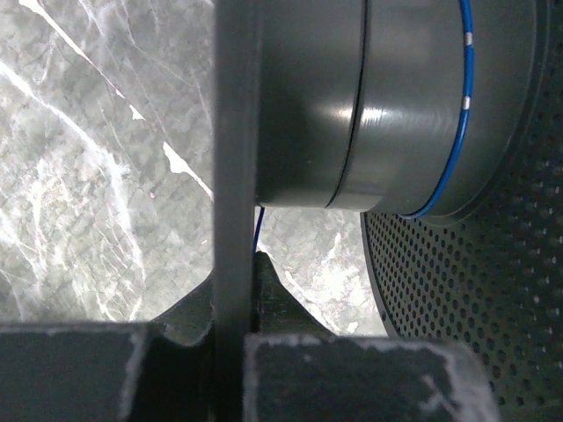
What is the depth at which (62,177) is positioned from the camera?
23.1cm

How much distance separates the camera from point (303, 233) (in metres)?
0.25

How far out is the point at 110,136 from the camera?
228mm

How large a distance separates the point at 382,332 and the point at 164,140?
7.73 inches

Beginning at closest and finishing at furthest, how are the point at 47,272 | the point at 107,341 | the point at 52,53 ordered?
the point at 107,341 < the point at 52,53 < the point at 47,272

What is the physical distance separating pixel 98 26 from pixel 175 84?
0.05 m

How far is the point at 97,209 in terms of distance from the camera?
23.7 cm

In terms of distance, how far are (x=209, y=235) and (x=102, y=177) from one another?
3.01 inches

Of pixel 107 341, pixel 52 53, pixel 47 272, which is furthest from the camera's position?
pixel 47 272

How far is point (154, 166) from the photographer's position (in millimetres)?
234

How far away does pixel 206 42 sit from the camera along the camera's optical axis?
0.22 meters

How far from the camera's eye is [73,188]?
233 mm

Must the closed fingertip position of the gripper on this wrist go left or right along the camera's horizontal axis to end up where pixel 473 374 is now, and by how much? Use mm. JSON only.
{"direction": "right", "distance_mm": 29}

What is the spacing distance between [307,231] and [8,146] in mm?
194

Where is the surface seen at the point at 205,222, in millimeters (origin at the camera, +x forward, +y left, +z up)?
(244, 49, -8)

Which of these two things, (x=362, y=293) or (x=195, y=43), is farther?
(x=362, y=293)

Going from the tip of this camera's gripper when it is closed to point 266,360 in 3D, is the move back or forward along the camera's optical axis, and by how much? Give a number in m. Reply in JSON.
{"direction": "back", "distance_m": 0.116}

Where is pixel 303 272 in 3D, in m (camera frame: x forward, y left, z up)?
(0.256, -0.014, -0.042)

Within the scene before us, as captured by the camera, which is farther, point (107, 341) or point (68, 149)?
point (68, 149)

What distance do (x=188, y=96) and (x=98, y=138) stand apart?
62 millimetres

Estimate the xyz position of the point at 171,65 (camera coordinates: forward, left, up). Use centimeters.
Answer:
(22.2, 6.6, 8.6)

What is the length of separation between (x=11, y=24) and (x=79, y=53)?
40 mm

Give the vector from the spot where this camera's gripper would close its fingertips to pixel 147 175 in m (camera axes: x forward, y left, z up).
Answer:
(0.086, 0.072, 0.041)

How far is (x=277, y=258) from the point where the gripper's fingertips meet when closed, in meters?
0.10

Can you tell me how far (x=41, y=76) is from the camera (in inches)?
8.58

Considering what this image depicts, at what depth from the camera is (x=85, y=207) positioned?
9.29 inches

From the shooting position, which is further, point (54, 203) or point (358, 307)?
point (358, 307)
